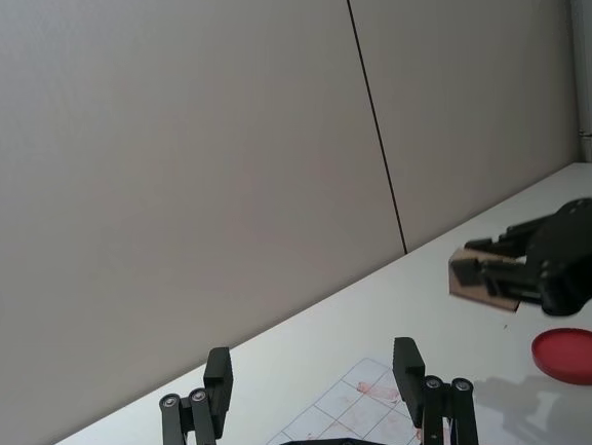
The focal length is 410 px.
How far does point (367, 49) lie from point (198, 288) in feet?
1.213

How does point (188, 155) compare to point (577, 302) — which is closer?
point (577, 302)

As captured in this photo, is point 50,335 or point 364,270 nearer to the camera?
point 50,335

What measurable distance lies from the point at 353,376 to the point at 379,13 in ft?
1.466

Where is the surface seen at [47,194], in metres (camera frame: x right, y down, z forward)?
(-0.236, -0.026, 0.378)

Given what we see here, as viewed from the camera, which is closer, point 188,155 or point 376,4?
point 188,155

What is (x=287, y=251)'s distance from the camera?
0.512 m

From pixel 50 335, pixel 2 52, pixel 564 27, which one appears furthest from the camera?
pixel 564 27

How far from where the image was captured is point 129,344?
17.00 inches

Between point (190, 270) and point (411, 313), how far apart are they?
0.840 feet

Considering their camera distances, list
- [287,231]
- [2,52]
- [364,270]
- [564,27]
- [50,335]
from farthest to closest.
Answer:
[564,27] > [364,270] > [287,231] > [50,335] > [2,52]

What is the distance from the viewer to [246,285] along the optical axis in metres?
0.490

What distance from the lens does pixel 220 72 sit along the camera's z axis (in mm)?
441

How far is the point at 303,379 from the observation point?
1.318ft

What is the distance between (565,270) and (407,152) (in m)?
0.398

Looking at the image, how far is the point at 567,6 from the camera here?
2.313ft

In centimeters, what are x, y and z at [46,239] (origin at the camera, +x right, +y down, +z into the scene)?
(-24.0, 1.7, 38.3)

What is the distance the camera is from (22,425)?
390mm

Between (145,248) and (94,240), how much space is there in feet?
0.163

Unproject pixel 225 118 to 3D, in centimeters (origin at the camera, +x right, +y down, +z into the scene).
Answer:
(-7.9, -11.6, 45.1)

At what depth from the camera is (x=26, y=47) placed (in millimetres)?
355

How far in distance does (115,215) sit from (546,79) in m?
0.734

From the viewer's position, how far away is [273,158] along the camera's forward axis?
485mm
